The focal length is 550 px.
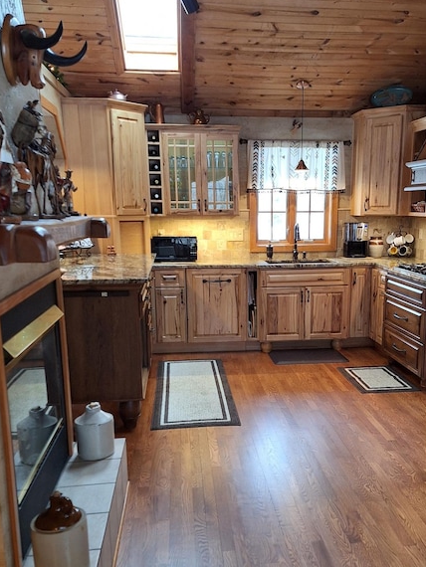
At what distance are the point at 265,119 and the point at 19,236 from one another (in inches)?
192

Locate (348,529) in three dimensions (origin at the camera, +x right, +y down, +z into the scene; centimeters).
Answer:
(63, 114, 244)

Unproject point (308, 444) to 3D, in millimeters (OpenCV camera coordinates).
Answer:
(596, 1010, 3375)

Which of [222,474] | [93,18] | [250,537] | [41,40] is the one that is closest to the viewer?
[41,40]

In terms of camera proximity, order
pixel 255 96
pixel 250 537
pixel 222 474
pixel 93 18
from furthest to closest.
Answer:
1. pixel 255 96
2. pixel 93 18
3. pixel 222 474
4. pixel 250 537

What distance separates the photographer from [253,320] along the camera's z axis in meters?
5.55

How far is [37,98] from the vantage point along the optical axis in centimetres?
233

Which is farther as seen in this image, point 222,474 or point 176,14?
point 176,14

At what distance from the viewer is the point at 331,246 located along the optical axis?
613 centimetres

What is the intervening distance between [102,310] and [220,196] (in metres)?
2.64

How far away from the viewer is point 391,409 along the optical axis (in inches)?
155

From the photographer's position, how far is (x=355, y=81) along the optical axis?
549cm

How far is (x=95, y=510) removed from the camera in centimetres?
217

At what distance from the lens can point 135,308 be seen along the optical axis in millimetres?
3495

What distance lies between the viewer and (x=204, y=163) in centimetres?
572

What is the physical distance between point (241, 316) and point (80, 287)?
233cm

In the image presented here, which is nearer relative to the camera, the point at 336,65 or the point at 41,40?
the point at 41,40

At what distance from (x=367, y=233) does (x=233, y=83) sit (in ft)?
6.88

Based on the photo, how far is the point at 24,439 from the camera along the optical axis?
2.09m

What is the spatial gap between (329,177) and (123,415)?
3.54 m

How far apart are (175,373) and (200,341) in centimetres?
70

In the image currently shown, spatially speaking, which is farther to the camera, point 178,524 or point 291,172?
point 291,172

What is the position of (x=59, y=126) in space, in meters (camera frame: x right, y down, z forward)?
(-1.34, -1.36, 5.10)
